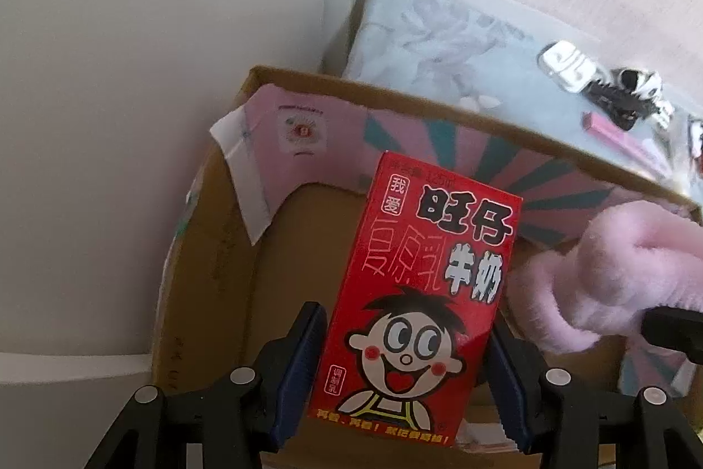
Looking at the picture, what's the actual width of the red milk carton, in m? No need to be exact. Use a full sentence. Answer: The width across the red milk carton works out to 0.05 metres.
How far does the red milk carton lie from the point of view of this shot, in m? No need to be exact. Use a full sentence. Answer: The depth at the red milk carton is 0.10 metres.
